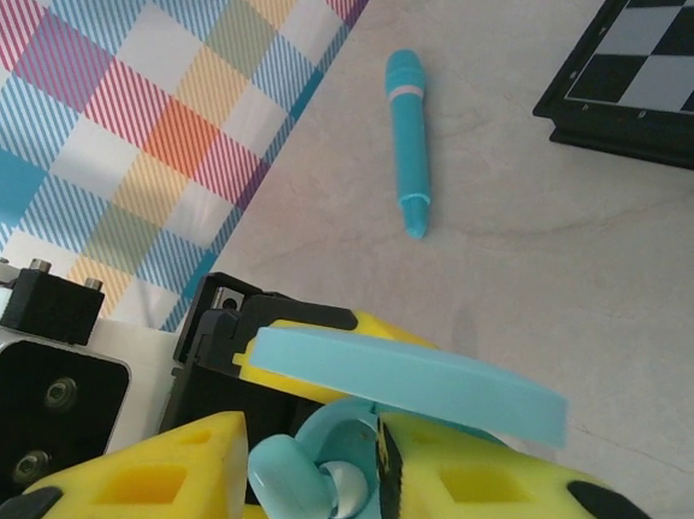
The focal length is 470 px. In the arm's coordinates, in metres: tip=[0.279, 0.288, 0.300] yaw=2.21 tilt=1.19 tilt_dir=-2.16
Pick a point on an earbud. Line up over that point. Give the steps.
Earbud: at (291, 489)
Going straight down, the gripper lands at: (366, 452)
Offset right in the picture ≈ -0.007 m
Offset up in the picture ≈ -0.009 m
Picture right, in the arm's axes = (cos(yaw), sin(yaw)) = (cos(2.21), sin(2.21)) = (-0.597, 0.803)
Picture up, in the arm's axes = (-sin(yaw), cos(yaw)) = (-0.803, -0.597)
Move = offset right × picture right + offset up × picture up = -0.007 × (-0.597, 0.803) + (-0.009) × (-0.803, -0.597) = (0.011, 0.000) m
Target = tip + move = (0.279, 0.288) + (0.011, 0.000) = (0.290, 0.288) m
Distance to move = √(0.011² + 0.000²) = 0.011 m
Lined up before the move (within 0.02 m)? 0.011 < 0.02, so yes
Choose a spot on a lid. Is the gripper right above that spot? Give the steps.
Lid: at (405, 383)
Going straight down, the gripper lands at: (366, 452)
Offset right in the picture ≈ 0.029 m
Offset up in the picture ≈ 0.001 m
Picture right, in the arm's axes = (cos(yaw), sin(yaw)) = (cos(2.21), sin(2.21)) = (-0.597, 0.803)
Picture up, in the arm's axes = (-sin(yaw), cos(yaw)) = (-0.803, -0.597)
Move = offset right × picture right + offset up × picture up = 0.029 × (-0.597, 0.803) + 0.001 × (-0.803, -0.597) = (-0.018, 0.023) m
Target = tip + move = (0.279, 0.288) + (-0.018, 0.023) = (0.261, 0.311) m
Distance to move = √((-0.018)² + 0.023²) = 0.029 m
Lined up (within 0.02 m)? 0.029 ≥ 0.02, so no
